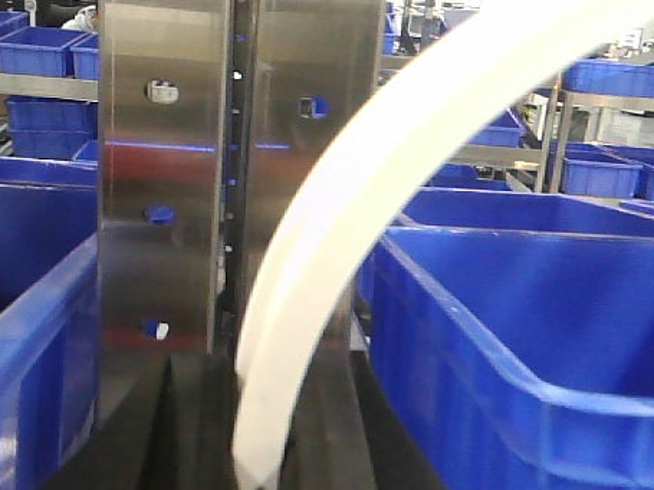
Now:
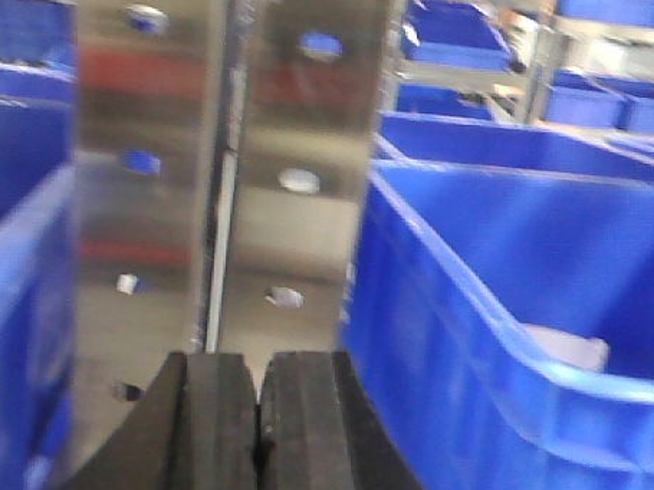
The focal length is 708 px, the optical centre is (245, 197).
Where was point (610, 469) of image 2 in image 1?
[607, 485]
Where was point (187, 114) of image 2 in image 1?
[200, 176]
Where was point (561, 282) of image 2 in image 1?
[580, 340]
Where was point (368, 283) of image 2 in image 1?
[384, 341]
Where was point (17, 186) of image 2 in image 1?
[47, 267]
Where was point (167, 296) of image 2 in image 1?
[185, 337]
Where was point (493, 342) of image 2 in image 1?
[492, 374]
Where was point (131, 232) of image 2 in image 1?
[151, 282]
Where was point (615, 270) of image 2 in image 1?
[634, 326]
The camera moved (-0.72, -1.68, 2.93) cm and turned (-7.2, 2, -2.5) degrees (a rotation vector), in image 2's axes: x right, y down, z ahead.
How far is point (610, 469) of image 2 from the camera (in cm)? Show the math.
Match in image 1: (607, 485)
Lens distortion: small
With the camera's turn undone = (607, 485) rotated by (7.2, -2, 2.5) degrees = (552, 396)
Disparity in y = 396 − 469 = -73 px
Pixels from centre = 396 − 197 = 199 px
Depth = (focal length × move down − pixels from centre × move ahead) ÷ disparity = (708 × (-1.68) − 199 × 2.93) ÷ (-73) = (-1189.44 − 583.07) ÷ (-73) = -1772.51 ÷ (-73) = 24.3 cm
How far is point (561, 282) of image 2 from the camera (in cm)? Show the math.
Match in image 1: (580, 340)
Lens distortion: small
With the camera's turn undone = (580, 340) rotated by (7.2, -2, 2.5) degrees = (540, 261)
Disparity in x = 540 − 561 = -21 px
Pixels from centre = 540 − 245 = 295 px
Depth = (focal length × move right − pixels from centre × move ahead) ÷ disparity = (708 × (-0.72) − 295 × 2.93) ÷ (-21) = (-509.76 − 864.35) ÷ (-21) = -1374.11 ÷ (-21) = 65.4 cm
